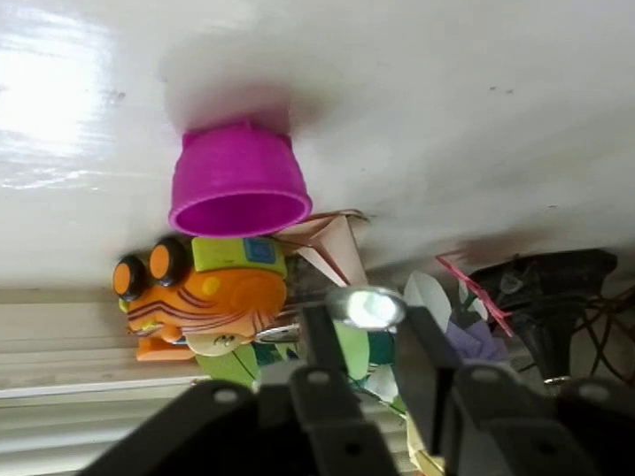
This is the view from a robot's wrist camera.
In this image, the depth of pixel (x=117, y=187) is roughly 304 mm.
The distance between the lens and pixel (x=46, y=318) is 488 mm.
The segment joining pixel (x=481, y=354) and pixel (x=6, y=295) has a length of 335 mm.
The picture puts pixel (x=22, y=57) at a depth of 196 mm.
